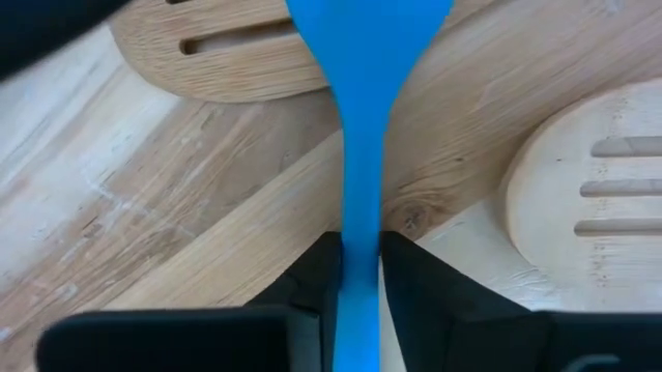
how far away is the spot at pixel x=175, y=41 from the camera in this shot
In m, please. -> Estimated at 0.084 m.
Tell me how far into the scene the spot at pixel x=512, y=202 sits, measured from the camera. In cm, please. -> Around 8.6 cm.
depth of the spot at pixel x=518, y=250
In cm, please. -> That's 9.0 cm.
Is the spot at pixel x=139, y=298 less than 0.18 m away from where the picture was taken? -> Yes
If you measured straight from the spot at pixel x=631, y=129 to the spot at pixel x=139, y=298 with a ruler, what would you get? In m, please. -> It comes to 0.145 m.
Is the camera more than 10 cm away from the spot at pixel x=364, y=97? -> No
